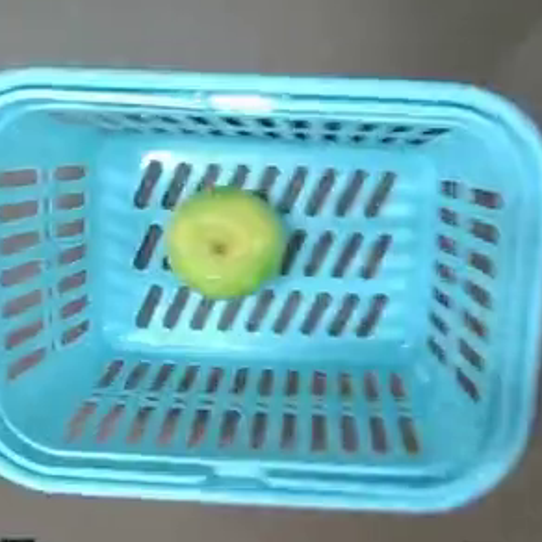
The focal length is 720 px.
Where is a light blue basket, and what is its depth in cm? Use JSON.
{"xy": [370, 383], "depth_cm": 54.0}
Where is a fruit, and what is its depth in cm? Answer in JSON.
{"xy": [225, 240], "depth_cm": 48.5}
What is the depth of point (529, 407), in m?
0.392
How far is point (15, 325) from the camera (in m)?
0.434
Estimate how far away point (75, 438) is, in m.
0.437
